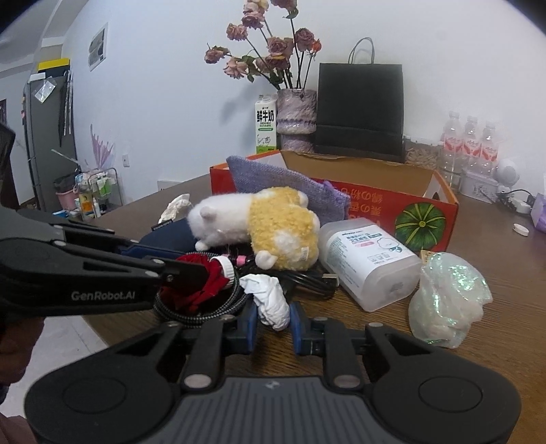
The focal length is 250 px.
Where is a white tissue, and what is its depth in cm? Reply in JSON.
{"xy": [273, 310], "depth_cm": 13.3}
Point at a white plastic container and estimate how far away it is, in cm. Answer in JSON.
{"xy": [374, 267], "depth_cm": 17.6}
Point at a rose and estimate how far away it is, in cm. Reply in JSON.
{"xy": [235, 31], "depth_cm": 56.0}
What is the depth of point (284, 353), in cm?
16.1
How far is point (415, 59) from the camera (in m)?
0.519
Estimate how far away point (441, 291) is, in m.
0.138
